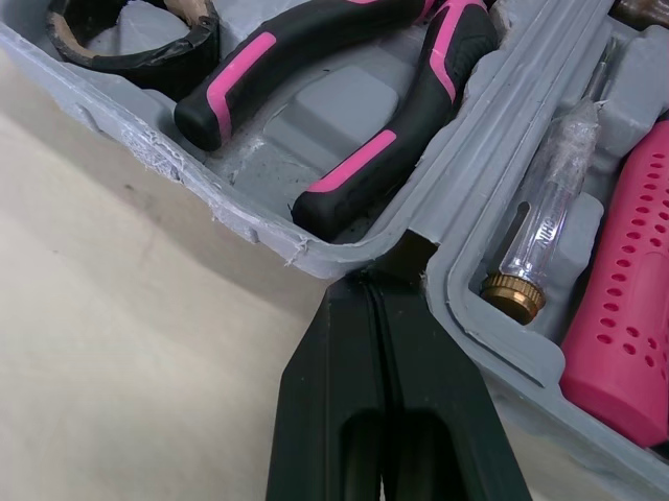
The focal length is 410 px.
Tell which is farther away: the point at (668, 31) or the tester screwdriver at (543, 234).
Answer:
The point at (668, 31).
